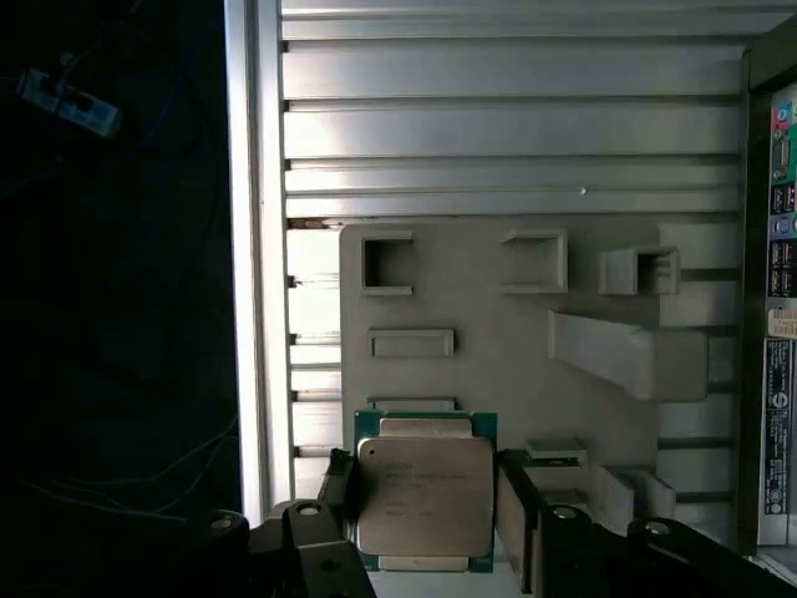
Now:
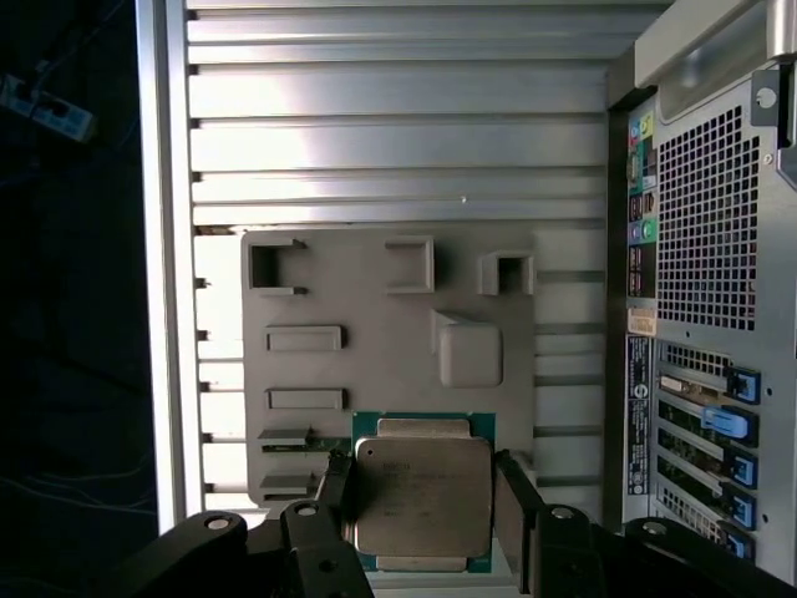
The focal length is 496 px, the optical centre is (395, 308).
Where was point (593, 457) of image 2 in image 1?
[722, 472]
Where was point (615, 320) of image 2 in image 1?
[753, 323]
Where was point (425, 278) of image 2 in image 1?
[556, 276]
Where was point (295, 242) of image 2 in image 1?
[411, 236]
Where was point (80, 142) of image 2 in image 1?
[105, 137]
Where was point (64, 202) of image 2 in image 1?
[88, 199]
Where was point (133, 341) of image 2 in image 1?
[159, 343]
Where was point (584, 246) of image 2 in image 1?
[715, 241]
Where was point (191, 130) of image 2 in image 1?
[283, 113]
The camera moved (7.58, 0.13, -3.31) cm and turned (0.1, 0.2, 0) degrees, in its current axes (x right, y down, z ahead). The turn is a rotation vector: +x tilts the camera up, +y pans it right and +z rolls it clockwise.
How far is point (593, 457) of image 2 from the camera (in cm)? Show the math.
Same point in image 1: (722, 472)
Lens distortion: small
Without the rotation = (722, 472) rotated by (-0.1, -0.2, 0) degrees = (720, 473)
Disparity in x = 720 - 593 = 127 px
Pixels from centre = 720 - 395 = 325 px
Depth = (focal length × move right - pixels from centre × move ahead) / disparity = (496 × 7.58 - 325 × (-3.31)) / 127 = (3759.68 - (-1075.75)) / 127 = 4835.43 / 127 = 38.1 cm
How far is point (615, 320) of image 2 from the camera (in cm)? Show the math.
Same point in image 1: (753, 323)
Lens distortion: small
Without the rotation = (753, 323) rotated by (-0.1, -0.2, 0) degrees = (750, 324)
Disparity in x = 750 - 615 = 135 px
Pixels from centre = 750 - 395 = 355 px
Depth = (focal length × move right - pixels from centre × move ahead) / disparity = (496 × 7.58 - 355 × (-3.31)) / 135 = (3759.68 - (-1175.05)) / 135 = 4934.73 / 135 = 36.6 cm
